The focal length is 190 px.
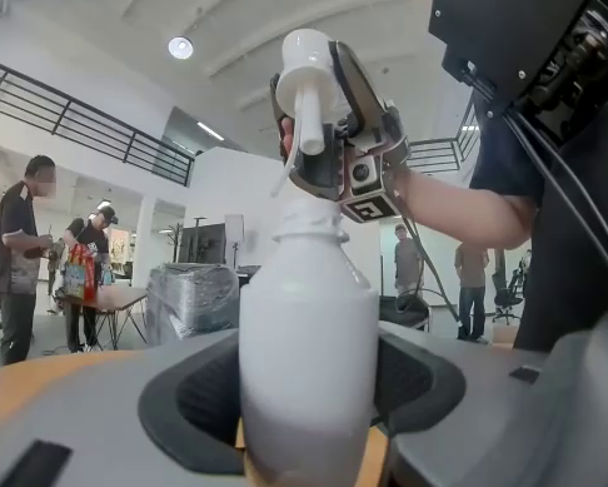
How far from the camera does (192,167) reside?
5161 mm

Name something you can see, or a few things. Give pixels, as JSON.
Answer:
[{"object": "upright bottle", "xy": [307, 366]}]

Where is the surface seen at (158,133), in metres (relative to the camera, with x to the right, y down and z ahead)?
(-4.277, -3.153, 4.130)

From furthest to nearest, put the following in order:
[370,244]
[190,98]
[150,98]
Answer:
[190,98]
[150,98]
[370,244]

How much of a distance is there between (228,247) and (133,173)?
130.25 inches

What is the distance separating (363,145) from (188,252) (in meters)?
4.291

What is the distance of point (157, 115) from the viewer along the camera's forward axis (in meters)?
3.948

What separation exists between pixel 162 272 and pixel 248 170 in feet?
10.195

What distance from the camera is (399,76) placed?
4.206m

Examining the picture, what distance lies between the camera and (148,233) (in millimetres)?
4085

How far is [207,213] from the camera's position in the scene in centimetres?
439.4

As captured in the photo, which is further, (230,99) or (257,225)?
(230,99)

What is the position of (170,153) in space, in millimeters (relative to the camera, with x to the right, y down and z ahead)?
(-4104, -2712, 4672)

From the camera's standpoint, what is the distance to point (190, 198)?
15.680 ft

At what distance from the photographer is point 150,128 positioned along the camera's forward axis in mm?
3885

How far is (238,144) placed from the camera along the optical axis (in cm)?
691.3

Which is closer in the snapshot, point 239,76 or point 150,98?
point 150,98

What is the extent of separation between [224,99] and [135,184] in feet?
15.863
